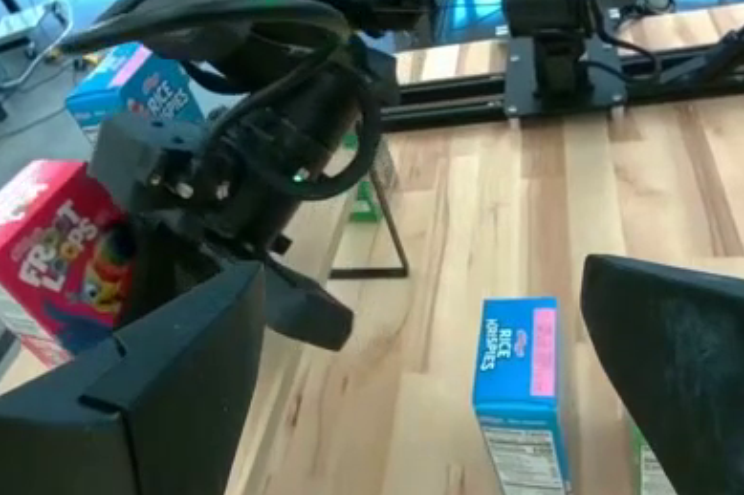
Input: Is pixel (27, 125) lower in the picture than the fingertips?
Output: No.
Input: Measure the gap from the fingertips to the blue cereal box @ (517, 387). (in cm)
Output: Roughly 25.2 centimetres.
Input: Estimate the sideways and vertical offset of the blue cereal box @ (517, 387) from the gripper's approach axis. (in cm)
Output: 7.2 centimetres right and 16.2 centimetres down.
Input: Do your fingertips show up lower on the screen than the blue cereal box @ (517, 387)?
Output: No.
